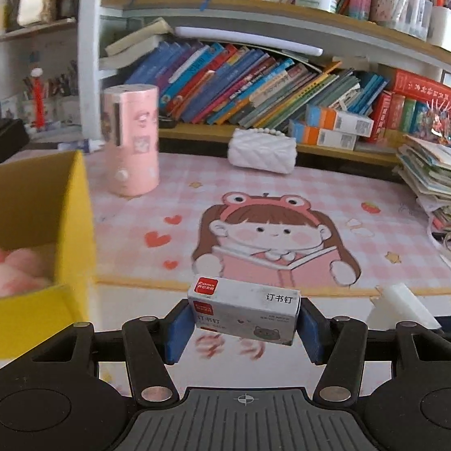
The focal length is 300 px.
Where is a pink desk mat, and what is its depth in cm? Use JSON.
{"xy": [388, 202], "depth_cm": 53.4}
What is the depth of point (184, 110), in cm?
62.9
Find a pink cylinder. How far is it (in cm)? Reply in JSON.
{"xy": [131, 140], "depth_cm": 39.2}
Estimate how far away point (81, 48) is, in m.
0.460
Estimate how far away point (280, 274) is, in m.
0.343
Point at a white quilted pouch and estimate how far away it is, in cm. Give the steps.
Location: (262, 150)
Opposite edges: (228, 143), (296, 154)
Span in pixels = sqrt((296 - 228)^2 + (154 - 143)^2) = 69 px
Physical span: about 12.5 cm
Distance from the camera = focal length * physical span / span in pixels = 300 * 12.5 / 69 = 54.3 cm
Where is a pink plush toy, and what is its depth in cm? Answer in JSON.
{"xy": [7, 272], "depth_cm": 16.9}
